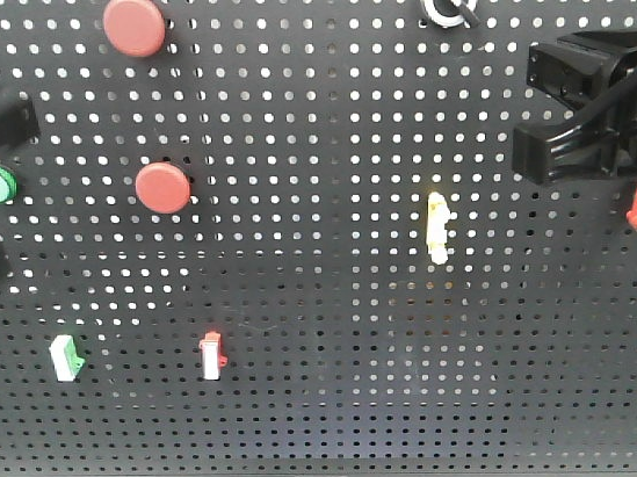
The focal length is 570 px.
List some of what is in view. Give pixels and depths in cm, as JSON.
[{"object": "black perforated pegboard panel", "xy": [253, 245], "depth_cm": 46.4}]
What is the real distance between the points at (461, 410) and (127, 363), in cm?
31.1
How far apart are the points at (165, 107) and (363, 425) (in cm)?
33.2
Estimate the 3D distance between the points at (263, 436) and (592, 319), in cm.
32.6
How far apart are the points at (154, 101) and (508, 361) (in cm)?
36.4
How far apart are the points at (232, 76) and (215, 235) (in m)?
0.123
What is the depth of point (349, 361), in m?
0.518
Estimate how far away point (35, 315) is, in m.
0.491
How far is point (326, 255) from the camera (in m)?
0.474
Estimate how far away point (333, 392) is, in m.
0.531
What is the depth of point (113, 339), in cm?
50.5
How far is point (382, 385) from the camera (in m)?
0.528
